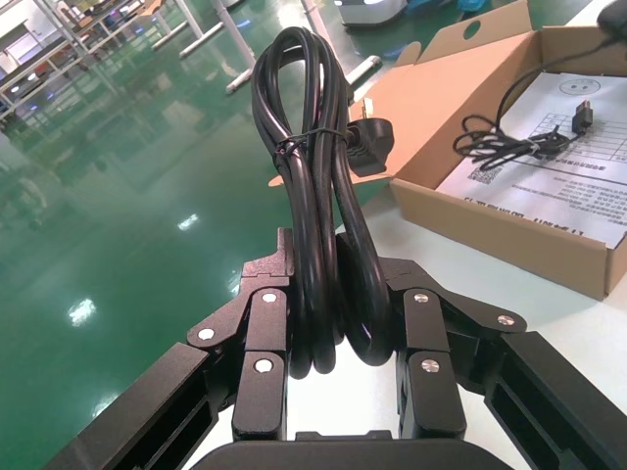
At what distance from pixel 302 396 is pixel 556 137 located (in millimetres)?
330

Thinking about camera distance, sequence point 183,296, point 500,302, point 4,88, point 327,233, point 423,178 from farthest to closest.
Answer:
point 4,88
point 183,296
point 423,178
point 500,302
point 327,233

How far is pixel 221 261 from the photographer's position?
5.321 feet

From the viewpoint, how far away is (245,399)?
8.6cm

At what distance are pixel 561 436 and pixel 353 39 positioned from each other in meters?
2.758

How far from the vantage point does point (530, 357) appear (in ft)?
0.319

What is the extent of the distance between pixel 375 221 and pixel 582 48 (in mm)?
262

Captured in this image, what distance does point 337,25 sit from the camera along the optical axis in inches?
110.06

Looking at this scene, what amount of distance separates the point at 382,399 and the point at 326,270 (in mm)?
225

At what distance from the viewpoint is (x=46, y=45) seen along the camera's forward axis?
507.3 centimetres

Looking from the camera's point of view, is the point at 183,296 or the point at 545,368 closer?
the point at 545,368

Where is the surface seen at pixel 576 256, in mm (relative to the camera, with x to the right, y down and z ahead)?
(170, 14, 283)

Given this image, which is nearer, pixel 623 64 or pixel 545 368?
pixel 545 368

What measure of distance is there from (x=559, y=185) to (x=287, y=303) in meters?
0.340

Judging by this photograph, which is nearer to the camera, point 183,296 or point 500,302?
point 500,302

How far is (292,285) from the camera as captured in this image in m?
0.132

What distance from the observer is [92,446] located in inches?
2.94

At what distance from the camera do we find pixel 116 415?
0.081m

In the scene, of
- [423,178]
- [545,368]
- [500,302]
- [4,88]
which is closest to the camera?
[545,368]

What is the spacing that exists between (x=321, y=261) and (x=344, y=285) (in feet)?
0.047

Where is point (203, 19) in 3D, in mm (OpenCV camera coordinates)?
(-1115, -2181, 4250)

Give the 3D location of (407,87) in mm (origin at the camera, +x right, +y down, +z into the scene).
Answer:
(118, -188, 552)

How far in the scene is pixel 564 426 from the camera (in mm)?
85
